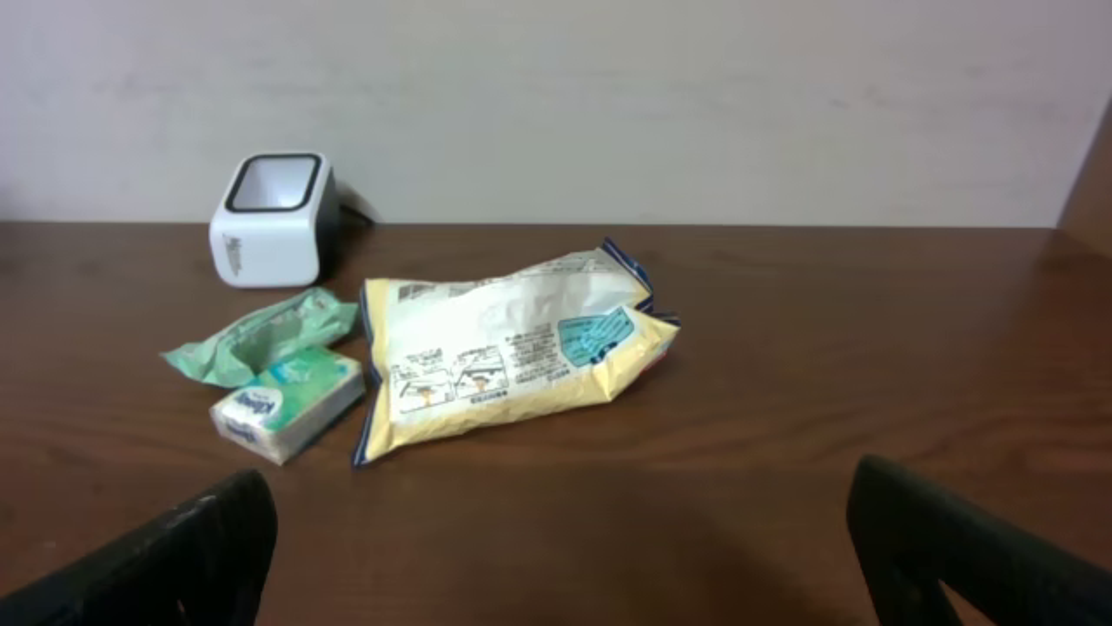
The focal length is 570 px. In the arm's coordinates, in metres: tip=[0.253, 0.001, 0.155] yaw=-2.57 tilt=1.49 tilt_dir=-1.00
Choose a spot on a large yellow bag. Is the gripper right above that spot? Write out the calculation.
Large yellow bag: pixel (518, 346)
Spot straight below the gripper: below the image
Error right in the image: about -0.021 m
Error up in the image: about 0.213 m
Image right, in the arm's axes = (cos(yaw), sin(yaw)) = (cos(-2.57), sin(-2.57)) = (-0.841, -0.541)
Image up, in the arm's axes = (-sin(yaw), cos(yaw)) = (0.541, -0.841)
Move = error right * image right + error up * image up = -0.021 * (-0.841, -0.541) + 0.213 * (0.541, -0.841) = (0.133, -0.168) m
New position = tip + move = (0.253, 0.001) + (0.133, -0.168) = (0.386, -0.167) m
Distance to move = sqrt(0.133^2 + (-0.168)^2) = 0.214 m
Lined up (within 0.02 m)? 0.214 >= 0.02, so no
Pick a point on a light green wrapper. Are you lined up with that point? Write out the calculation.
Light green wrapper: pixel (303, 322)
Spot straight below the gripper: below the image
Error right in the image: about -0.175 m
Error up in the image: about 0.273 m
Image right, in the arm's axes = (cos(yaw), sin(yaw)) = (cos(-2.57), sin(-2.57)) = (-0.841, -0.541)
Image up, in the arm's axes = (-sin(yaw), cos(yaw)) = (0.541, -0.841)
Move = error right * image right + error up * image up = -0.175 * (-0.841, -0.541) + 0.273 * (0.541, -0.841) = (0.295, -0.135) m
New position = tip + move = (0.253, 0.001) + (0.295, -0.135) = (0.548, -0.134) m
Distance to move = sqrt(0.295^2 + (-0.135)^2) = 0.324 m
Lined up (within 0.02 m)? 0.324 >= 0.02, so no
